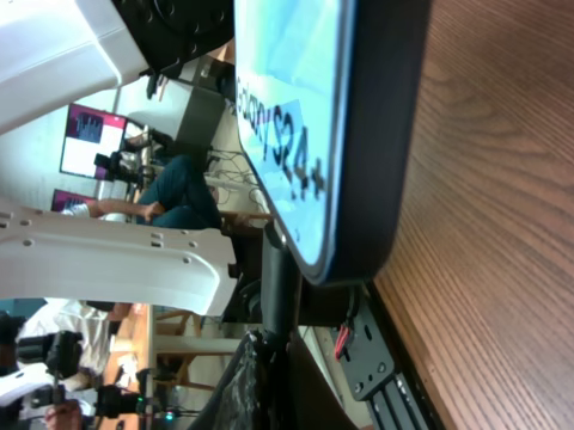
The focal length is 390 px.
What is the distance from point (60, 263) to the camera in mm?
285

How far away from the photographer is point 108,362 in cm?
206.1

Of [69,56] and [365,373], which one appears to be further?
[365,373]

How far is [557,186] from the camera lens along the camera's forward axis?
27.4cm

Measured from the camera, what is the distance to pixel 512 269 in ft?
0.960

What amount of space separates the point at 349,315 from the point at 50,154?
3527 mm

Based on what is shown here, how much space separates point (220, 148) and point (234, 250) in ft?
12.543

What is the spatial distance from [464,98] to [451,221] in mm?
117

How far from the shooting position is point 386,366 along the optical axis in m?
0.349

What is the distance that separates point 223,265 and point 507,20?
326 millimetres

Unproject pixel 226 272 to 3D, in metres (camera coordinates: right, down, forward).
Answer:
(-0.051, 0.049, 0.328)

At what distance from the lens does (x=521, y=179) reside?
0.981ft

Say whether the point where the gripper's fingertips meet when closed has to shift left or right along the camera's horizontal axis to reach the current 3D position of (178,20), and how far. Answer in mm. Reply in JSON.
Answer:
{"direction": "left", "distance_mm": 55}

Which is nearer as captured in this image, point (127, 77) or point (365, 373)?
point (127, 77)

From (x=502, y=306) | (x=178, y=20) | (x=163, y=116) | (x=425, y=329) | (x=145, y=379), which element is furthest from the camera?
(x=163, y=116)

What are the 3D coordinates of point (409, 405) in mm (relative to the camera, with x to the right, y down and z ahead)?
(105, 163, 332)

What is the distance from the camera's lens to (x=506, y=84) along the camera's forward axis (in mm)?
326

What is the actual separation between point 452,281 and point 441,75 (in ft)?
0.679

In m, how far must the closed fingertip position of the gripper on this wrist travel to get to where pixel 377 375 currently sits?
0.298

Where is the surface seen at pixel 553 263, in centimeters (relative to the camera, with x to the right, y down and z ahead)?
(18.4, 3.4, 26.8)

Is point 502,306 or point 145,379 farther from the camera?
point 145,379

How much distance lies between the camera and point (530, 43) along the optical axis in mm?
313

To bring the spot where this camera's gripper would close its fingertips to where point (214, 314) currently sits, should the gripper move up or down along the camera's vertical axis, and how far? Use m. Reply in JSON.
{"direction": "down", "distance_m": 0.053}

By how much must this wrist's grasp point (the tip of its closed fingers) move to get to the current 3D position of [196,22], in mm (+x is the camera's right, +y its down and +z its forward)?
(-47, -136, 108)

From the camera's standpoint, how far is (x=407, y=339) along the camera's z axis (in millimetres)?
368

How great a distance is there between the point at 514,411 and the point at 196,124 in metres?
4.135

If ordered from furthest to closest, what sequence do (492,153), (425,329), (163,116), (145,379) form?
(163,116), (145,379), (425,329), (492,153)
